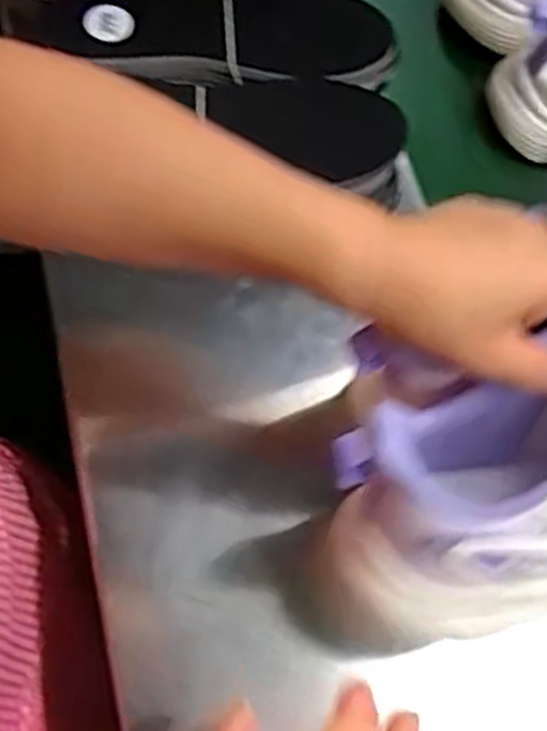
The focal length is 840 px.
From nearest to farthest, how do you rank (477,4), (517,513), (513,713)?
(517,513) < (513,713) < (477,4)

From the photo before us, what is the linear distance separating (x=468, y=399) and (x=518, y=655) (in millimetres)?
175

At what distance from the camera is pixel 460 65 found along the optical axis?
600 millimetres

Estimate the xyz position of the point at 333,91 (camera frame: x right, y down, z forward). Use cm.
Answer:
(3.5, -16.1, 48.6)

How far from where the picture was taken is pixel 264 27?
49.9cm

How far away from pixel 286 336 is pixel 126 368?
0.444 ft

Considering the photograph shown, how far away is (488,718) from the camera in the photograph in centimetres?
45.4

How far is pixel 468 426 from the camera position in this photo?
374 millimetres

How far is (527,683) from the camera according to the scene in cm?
45.1

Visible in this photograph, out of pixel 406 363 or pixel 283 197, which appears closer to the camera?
pixel 283 197

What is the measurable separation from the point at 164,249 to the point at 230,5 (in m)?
0.241

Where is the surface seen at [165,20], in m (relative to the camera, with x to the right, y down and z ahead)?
(-0.066, -0.210, 0.504)

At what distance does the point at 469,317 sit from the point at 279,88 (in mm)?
238

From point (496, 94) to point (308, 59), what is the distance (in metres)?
0.142

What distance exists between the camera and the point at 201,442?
58.6 cm

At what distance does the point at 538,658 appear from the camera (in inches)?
17.71

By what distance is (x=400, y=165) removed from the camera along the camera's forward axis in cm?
52.1

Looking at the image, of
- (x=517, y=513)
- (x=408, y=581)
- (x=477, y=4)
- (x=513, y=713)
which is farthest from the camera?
(x=477, y=4)

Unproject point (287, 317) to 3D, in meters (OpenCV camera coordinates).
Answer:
(0.008, -0.029, 0.497)

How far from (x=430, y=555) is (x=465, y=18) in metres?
0.408

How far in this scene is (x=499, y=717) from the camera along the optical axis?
0.453 metres

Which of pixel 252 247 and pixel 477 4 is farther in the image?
pixel 477 4

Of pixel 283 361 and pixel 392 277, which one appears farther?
pixel 283 361
